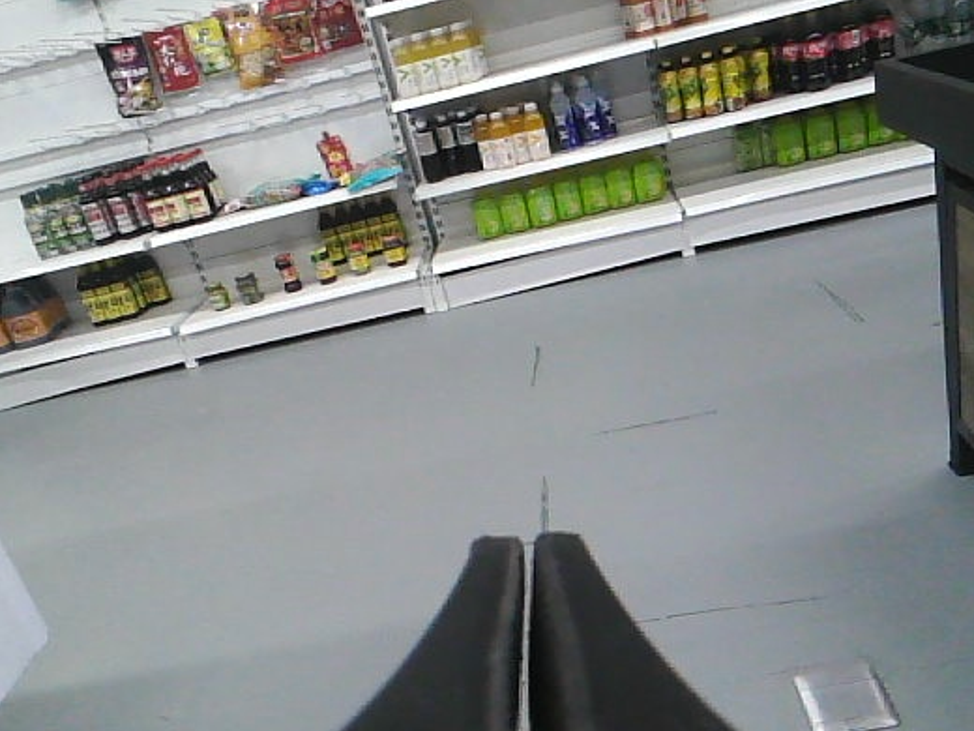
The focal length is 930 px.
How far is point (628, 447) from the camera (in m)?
2.095
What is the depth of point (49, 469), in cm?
280.0
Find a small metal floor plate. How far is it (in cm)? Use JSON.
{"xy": [843, 696], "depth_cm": 131.0}
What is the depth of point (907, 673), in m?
1.321
